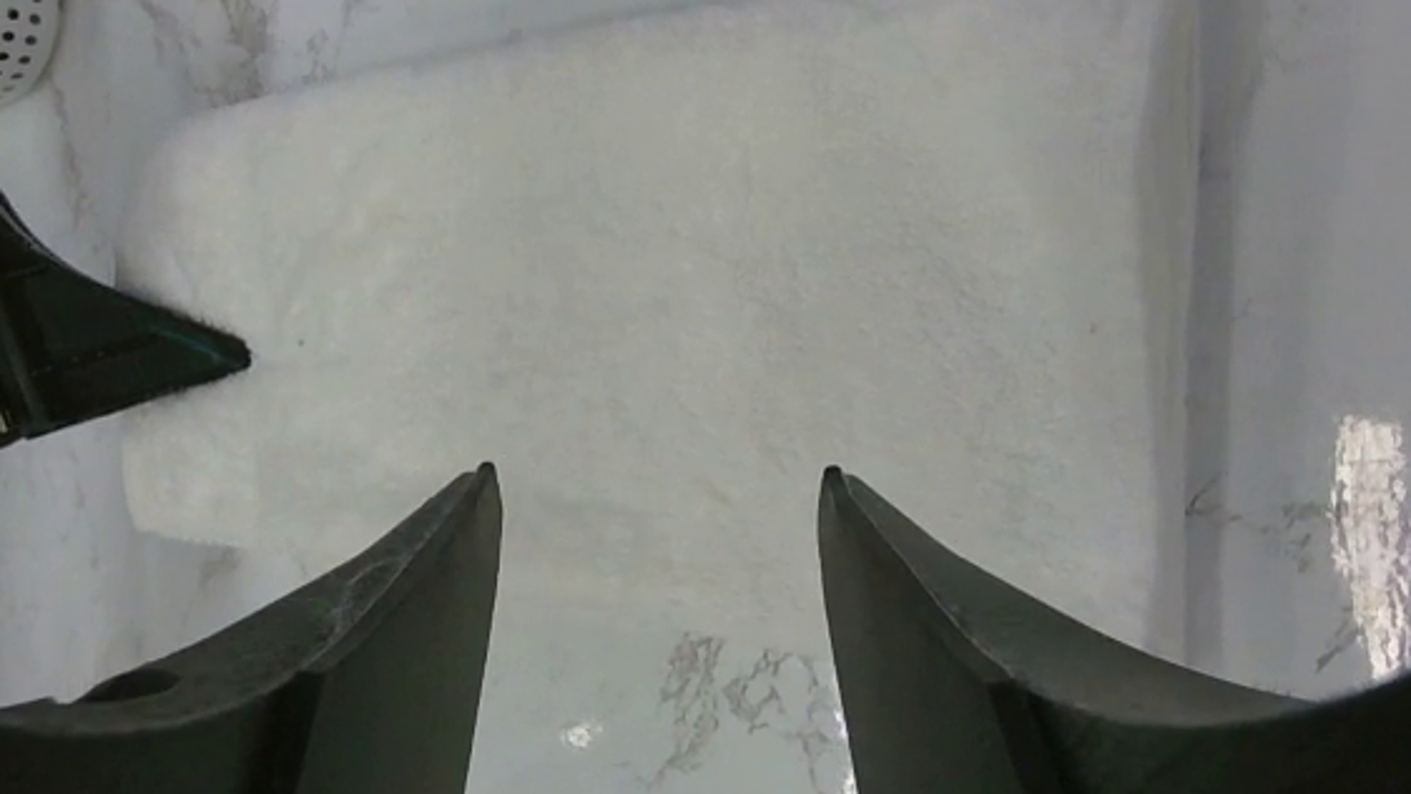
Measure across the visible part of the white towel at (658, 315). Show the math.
Physical size: about 19.2 cm
Endpoints: (657, 613), (661, 15)
Size in pixels = sqrt((661 - 657)^2 + (613 - 15)^2) = 598 px
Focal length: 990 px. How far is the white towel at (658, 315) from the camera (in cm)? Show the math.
Distance from the camera = focal length * physical size / size in pixels = 990 * 19.2 / 598 = 31.8 cm
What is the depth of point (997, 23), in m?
0.252
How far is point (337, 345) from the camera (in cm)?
38.5
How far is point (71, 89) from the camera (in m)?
0.525
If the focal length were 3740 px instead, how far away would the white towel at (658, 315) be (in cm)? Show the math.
Distance from the camera = focal length * physical size / size in pixels = 3740 * 19.2 / 598 = 120.1 cm
